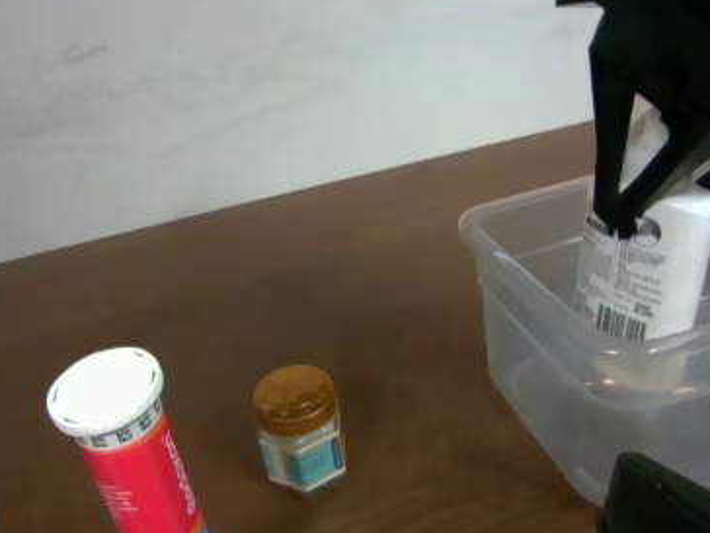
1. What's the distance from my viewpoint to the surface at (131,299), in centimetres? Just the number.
48.9
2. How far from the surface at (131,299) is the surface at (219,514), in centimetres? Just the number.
23.7
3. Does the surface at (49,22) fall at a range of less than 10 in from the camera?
No
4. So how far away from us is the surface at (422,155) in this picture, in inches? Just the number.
26.0
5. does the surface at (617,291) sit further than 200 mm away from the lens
Yes
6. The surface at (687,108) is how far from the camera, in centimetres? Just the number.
23.1
